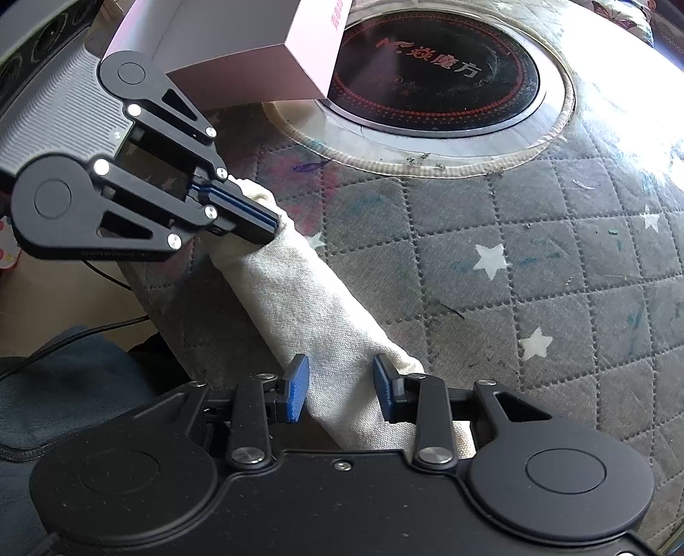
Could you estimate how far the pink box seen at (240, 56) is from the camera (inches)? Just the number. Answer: 6.9
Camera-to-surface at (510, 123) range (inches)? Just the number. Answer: 7.8
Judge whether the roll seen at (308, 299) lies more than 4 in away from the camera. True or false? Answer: true
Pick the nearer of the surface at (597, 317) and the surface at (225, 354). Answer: surface at (597, 317)
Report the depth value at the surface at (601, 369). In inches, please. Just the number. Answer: 5.4
